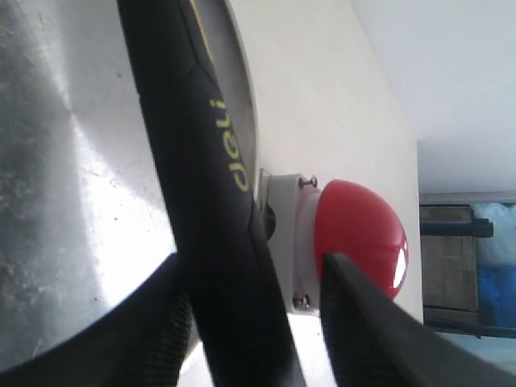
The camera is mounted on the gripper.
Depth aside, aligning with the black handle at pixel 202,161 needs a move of one centimetre to the left and four centimetres up.
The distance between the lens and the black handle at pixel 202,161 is nine centimetres.
